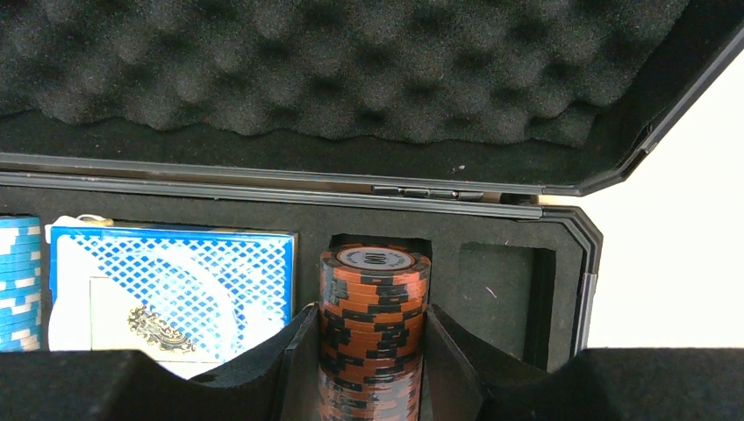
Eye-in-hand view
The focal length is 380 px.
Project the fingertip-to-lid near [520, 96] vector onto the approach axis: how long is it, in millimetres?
roughly 48mm
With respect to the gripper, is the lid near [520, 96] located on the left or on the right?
right
